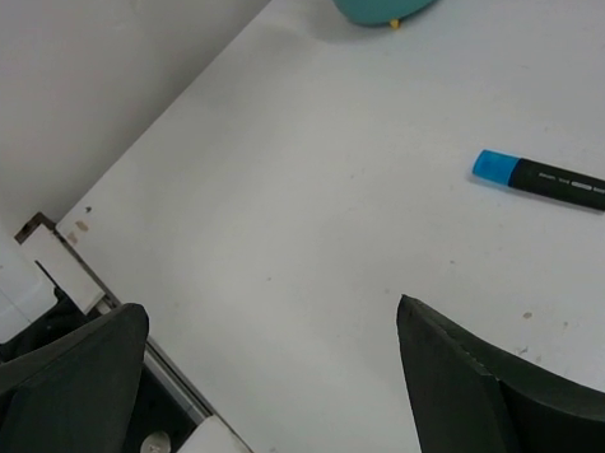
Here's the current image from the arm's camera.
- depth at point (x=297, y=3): 70.0 centimeters
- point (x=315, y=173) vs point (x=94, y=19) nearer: Point (x=315, y=173)
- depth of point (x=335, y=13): 65.1 centimeters
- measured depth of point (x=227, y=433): 39.8 centimeters
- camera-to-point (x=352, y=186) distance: 48.8 centimeters
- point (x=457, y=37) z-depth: 54.1 centimeters
